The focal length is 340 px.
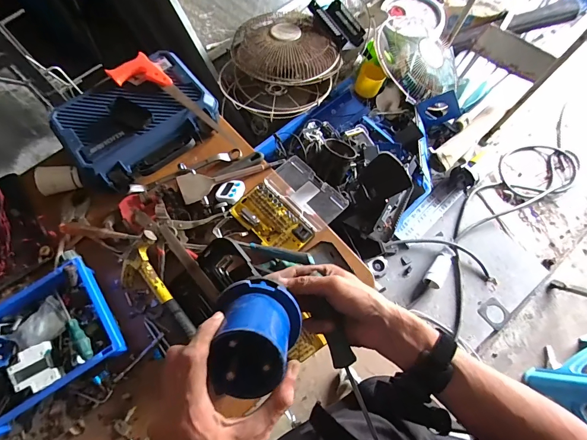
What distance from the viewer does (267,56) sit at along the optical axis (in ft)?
4.204

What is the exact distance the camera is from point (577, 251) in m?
1.524

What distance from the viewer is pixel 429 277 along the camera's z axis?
147.3 cm

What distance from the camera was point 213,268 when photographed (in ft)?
2.357

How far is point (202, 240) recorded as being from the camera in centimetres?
78.1

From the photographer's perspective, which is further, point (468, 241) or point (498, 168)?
point (498, 168)

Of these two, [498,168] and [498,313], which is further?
[498,168]

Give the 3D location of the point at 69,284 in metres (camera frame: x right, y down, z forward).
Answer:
(-0.460, 0.132, 0.693)

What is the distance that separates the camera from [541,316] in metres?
1.425

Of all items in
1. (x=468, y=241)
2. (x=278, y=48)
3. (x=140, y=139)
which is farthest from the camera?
(x=468, y=241)

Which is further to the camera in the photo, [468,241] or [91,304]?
[468,241]

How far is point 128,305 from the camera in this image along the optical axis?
748mm

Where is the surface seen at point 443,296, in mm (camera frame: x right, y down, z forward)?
(647, 329, 1454)

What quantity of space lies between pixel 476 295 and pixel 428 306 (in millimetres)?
216

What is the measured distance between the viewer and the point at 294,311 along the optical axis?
34.0cm

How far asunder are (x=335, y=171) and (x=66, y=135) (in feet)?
2.409

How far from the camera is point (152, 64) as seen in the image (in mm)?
822

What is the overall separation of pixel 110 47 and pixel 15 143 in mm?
762

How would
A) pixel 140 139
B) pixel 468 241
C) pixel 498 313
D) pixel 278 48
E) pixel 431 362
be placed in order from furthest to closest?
pixel 468 241
pixel 498 313
pixel 278 48
pixel 140 139
pixel 431 362

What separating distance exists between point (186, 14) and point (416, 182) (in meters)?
1.131

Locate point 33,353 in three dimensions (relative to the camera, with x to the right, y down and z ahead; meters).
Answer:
(-0.476, 0.244, 0.616)

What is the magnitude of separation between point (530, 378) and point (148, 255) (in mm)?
1447

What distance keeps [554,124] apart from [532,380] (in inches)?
56.67
